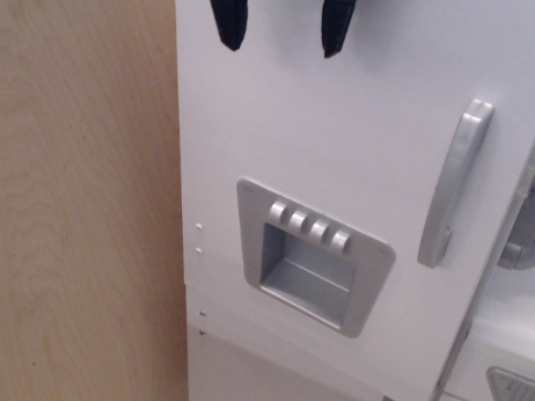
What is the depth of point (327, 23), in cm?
38.3
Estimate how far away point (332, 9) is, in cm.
37.6
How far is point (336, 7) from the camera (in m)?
0.38
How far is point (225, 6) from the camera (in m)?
0.39
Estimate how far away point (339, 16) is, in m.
0.38
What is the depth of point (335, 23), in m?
0.38
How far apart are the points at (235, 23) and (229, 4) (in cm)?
1.4
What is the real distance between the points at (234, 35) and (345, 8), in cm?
6.5
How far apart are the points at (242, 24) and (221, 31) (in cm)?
2.1
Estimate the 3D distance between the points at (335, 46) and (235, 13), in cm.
5.9
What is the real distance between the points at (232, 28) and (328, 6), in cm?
5.6
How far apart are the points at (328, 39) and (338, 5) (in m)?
0.02
